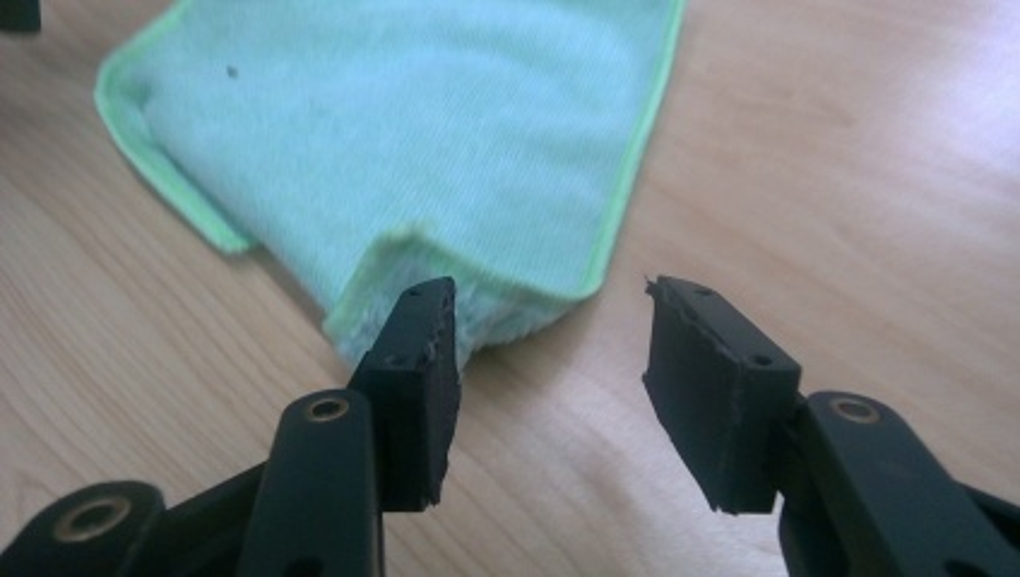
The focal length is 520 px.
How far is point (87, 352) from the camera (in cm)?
18.1
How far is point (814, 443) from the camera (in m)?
0.07
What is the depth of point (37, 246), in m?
0.21
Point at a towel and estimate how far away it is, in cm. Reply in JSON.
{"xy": [395, 138], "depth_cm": 20.9}
